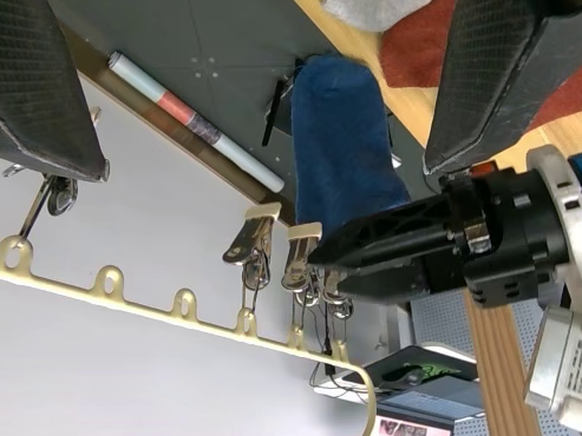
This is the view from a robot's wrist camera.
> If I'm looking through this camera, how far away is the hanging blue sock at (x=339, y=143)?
34.0 centimeters.
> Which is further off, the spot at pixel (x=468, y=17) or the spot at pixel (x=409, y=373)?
The spot at pixel (x=409, y=373).
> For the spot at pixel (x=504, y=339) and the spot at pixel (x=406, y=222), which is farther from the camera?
The spot at pixel (x=504, y=339).
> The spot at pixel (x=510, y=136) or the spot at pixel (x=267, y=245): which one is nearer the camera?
The spot at pixel (x=510, y=136).
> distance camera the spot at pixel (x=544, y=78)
6.5 centimeters.
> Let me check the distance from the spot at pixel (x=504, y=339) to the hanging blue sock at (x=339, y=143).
29.3 centimeters.
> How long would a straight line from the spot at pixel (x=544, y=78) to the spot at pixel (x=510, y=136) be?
1.4 centimeters.
